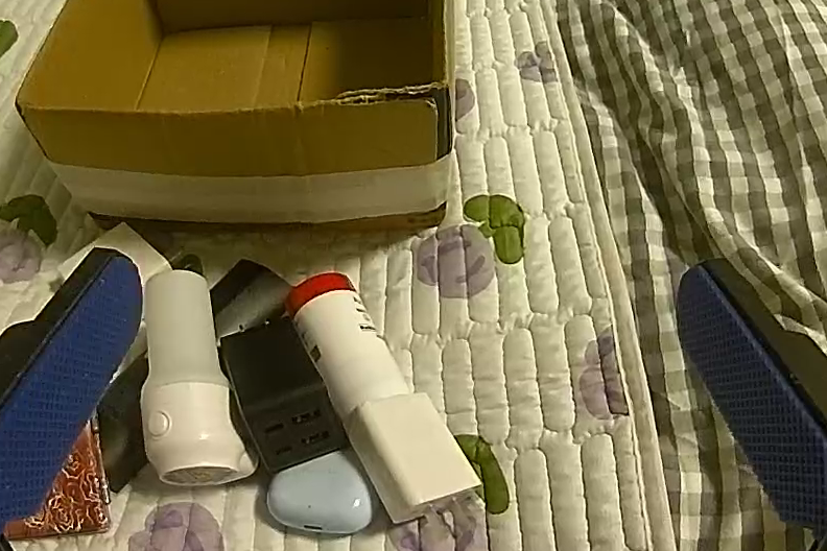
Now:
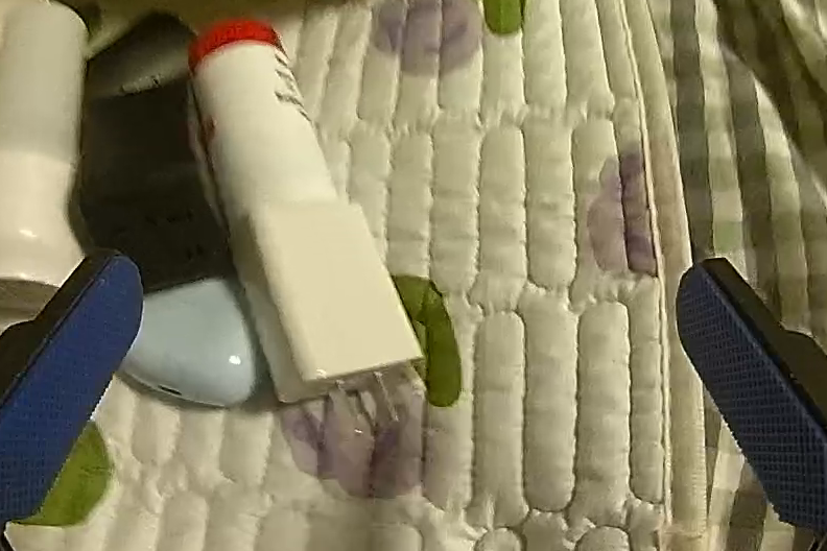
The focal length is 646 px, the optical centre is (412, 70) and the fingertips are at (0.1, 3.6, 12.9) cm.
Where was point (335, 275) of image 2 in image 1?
[416, 439]
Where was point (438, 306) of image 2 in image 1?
[487, 452]
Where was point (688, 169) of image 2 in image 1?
[645, 342]
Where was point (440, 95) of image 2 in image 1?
[470, 311]
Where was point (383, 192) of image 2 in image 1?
[440, 382]
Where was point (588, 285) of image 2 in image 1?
[584, 426]
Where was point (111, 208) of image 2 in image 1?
[265, 415]
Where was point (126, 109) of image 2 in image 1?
[253, 343]
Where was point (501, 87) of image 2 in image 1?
[512, 301]
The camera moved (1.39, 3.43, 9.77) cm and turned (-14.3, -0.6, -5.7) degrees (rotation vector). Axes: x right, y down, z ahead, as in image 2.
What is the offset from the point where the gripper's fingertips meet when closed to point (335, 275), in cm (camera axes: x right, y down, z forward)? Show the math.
Same point in image 1: (416, 439)
Lens distortion: noticeable, but triangulation still works here
With the camera's turn undone = (416, 439) rotated by (14.3, 0.6, 5.7) degrees = (397, 248)
Disparity in x = 397 − 335 = 62 px
Pixels from centre = 397 − 412 = -15 px
Depth = (focal length × move right − pixels from centre × move ahead) / disparity = (646 × 1.39 − (-15) × 9.77) / 62 = (897.94 − (-146.55)) / 62 = 1044.49 / 62 = 16.8 cm
Right of the camera ≈ -2.1 cm
Down from the camera ≈ 5.6 cm
Offset = (right, down, depth) − fingertips = (-2.1, 5.6, 16.8) − (0.1, 3.6, 12.9) = (-2.2, 2.0, 3.9) cm
Between the fingers? no
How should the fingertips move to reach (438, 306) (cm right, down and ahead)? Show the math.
Same point in image 1: (487, 452)
Lens distortion: too large to triangulate
Depth ≈ 17.7 cm
Right of the camera ≈ 0.7 cm
Down from the camera ≈ 6.8 cm
Offset = (right, down, depth) − fingertips = (0.7, 6.8, 17.7) − (0.1, 3.6, 12.9) = (0.6, 3.2, 4.8) cm
Between the fingers? no
